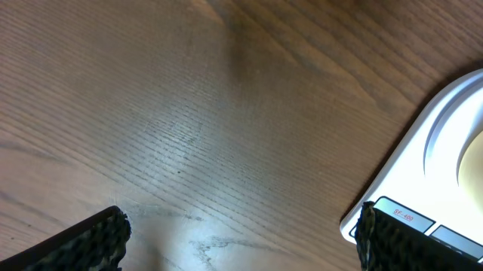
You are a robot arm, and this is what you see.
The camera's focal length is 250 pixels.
Say whether the scale at (415, 191) is less than 400 millimetres from the pincer tips.
[1] No
[2] Yes
[2]
